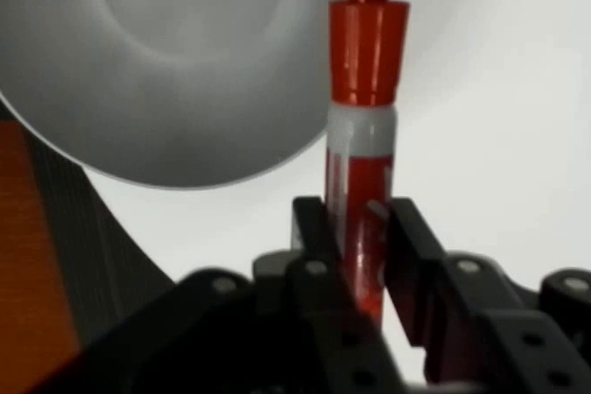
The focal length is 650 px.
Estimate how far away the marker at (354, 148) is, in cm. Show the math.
True span ≈ 1.6 cm
Edges: (327, 146), (393, 152)
Span in the image = √((393 − 327)² + (152 − 146)²) = 66 px
Distance = focal length × true span / span in the image = 650 × 1.6 / 66 = 15.8 cm
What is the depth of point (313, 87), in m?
0.300
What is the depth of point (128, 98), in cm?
32.4
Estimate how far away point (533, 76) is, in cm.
33.7
